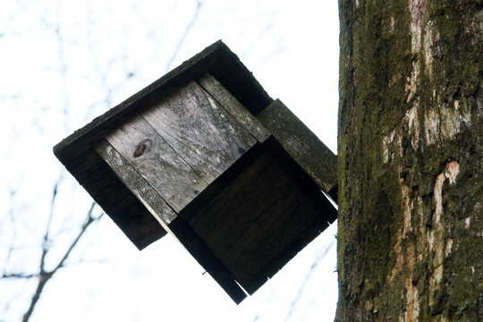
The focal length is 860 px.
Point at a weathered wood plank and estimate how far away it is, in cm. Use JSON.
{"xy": [199, 131], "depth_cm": 96.9}
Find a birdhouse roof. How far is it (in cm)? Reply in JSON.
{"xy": [116, 115], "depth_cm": 99.0}
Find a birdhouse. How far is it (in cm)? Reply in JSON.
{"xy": [209, 170], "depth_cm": 93.7}
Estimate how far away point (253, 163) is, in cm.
96.3
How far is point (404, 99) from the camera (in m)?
0.69
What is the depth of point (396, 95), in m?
0.70
